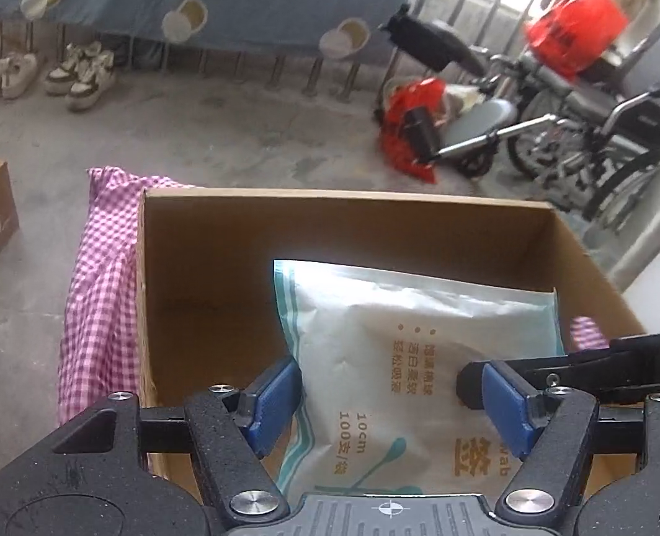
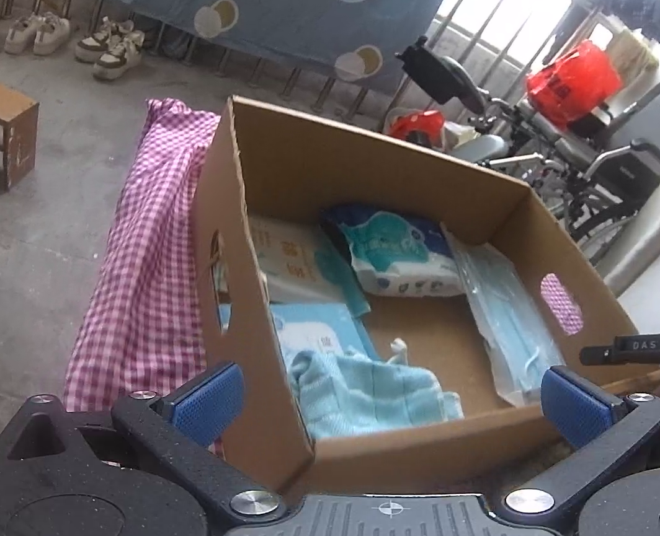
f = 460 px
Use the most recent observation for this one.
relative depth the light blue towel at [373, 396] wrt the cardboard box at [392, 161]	-10.8 centimeters.
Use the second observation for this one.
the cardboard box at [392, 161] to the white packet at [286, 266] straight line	13.8 centimeters.
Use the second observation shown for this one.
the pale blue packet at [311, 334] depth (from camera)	33.7 centimeters.
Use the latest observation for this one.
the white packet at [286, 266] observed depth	38.8 centimeters.
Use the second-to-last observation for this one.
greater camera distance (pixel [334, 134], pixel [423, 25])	Pixel [334, 134].
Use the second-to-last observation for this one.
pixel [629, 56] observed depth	128.8 centimeters.
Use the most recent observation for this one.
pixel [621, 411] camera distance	8.7 centimeters.
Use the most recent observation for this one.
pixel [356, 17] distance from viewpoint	152.9 centimeters.
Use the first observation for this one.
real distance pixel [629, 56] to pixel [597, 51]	33.9 centimeters.
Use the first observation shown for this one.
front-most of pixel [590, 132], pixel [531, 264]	Pixel [531, 264].
